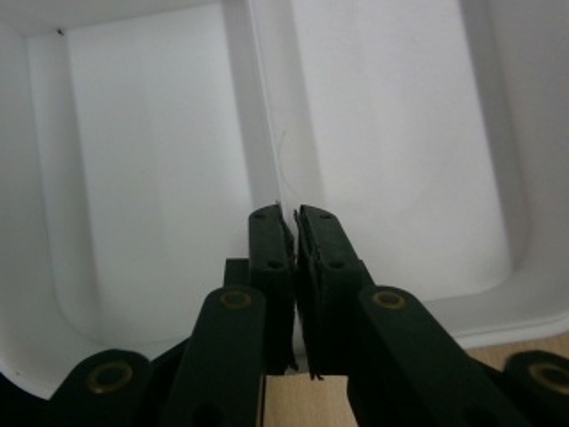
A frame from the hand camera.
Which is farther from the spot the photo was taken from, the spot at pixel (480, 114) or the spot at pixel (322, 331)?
spot at pixel (480, 114)
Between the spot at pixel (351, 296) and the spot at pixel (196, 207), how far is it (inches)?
4
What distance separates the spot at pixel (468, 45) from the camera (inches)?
7
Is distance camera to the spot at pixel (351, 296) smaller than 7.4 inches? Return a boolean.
true
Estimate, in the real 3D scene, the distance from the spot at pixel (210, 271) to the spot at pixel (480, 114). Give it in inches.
5
